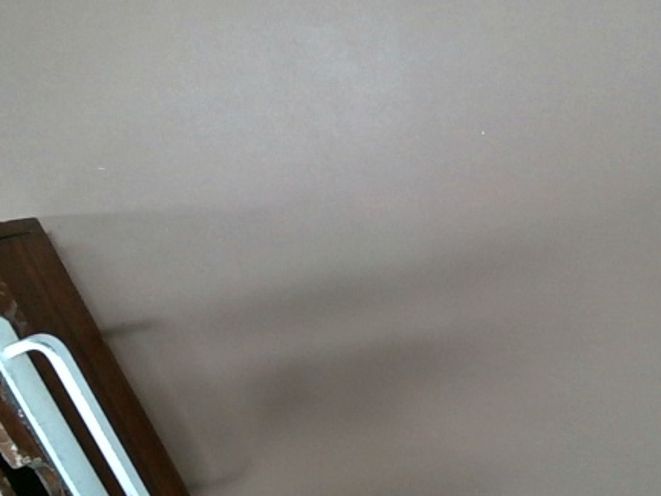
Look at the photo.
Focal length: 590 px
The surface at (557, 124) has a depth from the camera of 0.523 m.
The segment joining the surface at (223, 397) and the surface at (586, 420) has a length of 0.362 m.
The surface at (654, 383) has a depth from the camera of 0.569 m.
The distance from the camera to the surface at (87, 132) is 0.521 m.
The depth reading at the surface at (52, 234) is 0.537 m.
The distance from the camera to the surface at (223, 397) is 0.568 m.
